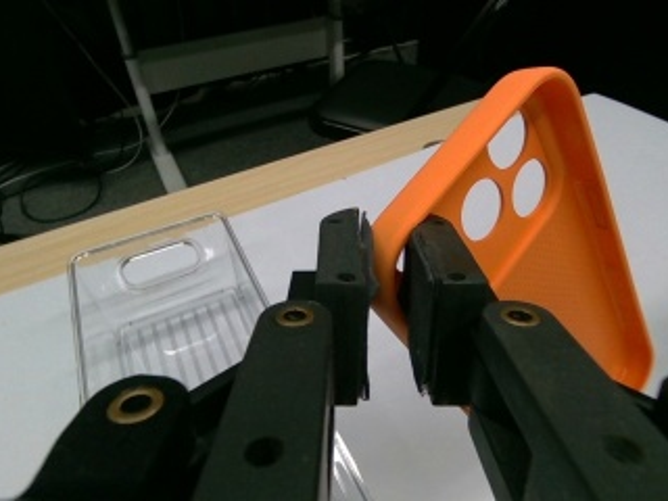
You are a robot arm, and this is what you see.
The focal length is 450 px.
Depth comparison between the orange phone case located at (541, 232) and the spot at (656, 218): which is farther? the spot at (656, 218)
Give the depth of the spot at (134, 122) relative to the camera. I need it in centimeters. 181.6 centimeters
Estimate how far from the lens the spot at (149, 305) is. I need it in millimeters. 345 millimeters
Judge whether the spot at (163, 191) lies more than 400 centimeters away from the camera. no
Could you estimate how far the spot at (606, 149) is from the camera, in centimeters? 49.3 centimeters
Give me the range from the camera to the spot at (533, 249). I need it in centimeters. 13.1 centimeters
